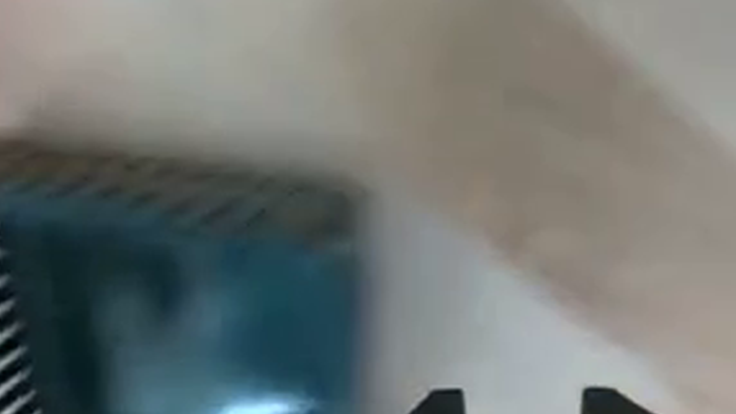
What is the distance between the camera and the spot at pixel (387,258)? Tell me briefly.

I'd say 182 mm.

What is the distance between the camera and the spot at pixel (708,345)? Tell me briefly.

I'd say 167 mm.

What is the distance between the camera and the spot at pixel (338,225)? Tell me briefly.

I'd say 172 mm.

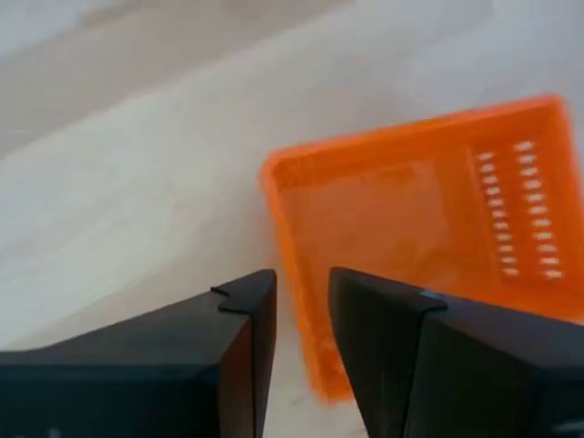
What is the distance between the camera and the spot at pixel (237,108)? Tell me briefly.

I'd say 229 mm.

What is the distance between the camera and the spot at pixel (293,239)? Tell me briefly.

I'd say 230 mm.

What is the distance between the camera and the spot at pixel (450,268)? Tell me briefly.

I'd say 247 mm.

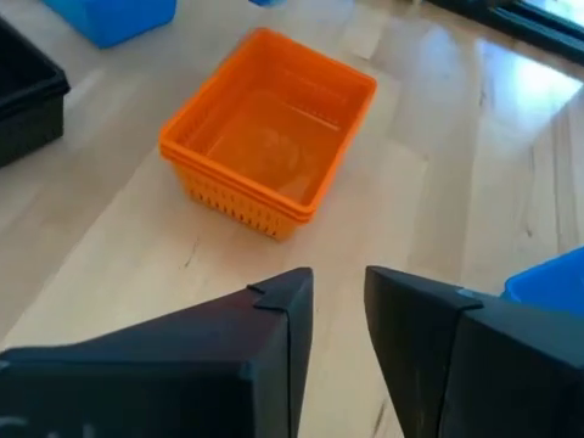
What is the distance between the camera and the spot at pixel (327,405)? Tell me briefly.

I'd say 260 mm.

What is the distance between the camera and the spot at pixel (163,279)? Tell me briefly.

I'd say 282 mm.

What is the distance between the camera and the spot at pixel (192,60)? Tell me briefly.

I'd say 410 mm.

